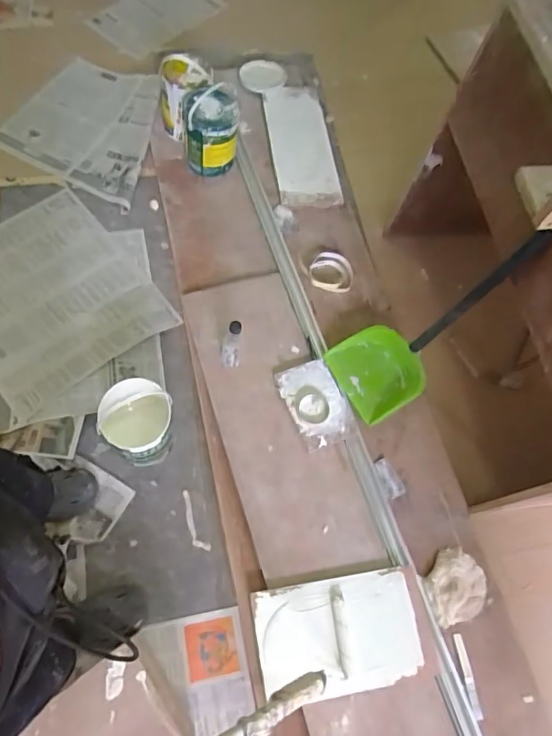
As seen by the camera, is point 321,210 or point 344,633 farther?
point 321,210

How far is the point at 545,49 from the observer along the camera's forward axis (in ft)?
3.304

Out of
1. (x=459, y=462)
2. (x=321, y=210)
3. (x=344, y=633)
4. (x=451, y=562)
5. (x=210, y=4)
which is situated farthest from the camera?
(x=210, y=4)

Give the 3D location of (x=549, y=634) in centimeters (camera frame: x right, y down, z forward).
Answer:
(67.2, 66.1, 130.9)

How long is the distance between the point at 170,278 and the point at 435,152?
34.20 inches

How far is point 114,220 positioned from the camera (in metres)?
1.698

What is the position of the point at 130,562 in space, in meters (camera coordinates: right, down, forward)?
(-0.369, 0.491, 1.255)

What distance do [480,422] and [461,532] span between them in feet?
1.121

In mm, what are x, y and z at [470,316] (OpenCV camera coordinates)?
(601, -163, 1627)

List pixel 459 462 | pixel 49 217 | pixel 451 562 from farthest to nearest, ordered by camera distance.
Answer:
1. pixel 49 217
2. pixel 459 462
3. pixel 451 562

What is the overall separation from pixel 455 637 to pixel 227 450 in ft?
2.346

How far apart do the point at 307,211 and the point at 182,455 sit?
1.007m

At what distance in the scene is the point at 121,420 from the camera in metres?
1.245

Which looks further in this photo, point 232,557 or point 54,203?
point 54,203

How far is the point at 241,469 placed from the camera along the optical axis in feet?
4.437

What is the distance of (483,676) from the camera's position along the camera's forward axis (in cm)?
123.1

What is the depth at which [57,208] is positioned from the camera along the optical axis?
1680 mm

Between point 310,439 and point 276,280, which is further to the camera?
point 276,280

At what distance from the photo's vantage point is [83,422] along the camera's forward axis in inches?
52.25

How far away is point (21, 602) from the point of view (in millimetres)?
488

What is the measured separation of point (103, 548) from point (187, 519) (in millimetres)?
223

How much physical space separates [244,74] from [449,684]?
7.073 feet

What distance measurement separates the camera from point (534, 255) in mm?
1038
